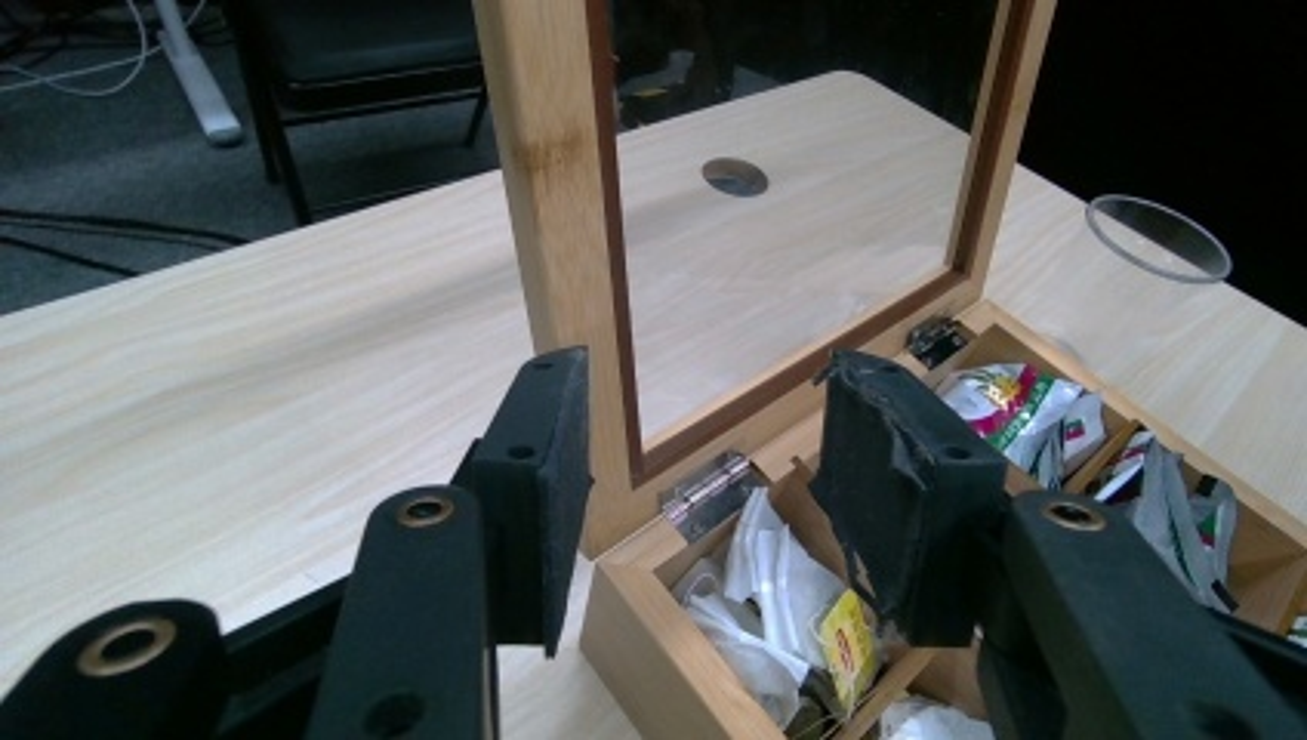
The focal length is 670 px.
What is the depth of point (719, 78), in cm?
16.3
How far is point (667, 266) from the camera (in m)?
0.181
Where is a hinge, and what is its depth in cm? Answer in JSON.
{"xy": [710, 494], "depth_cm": 22.1}
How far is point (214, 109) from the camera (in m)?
1.413
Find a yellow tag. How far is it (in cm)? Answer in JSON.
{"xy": [846, 636], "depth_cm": 20.9}
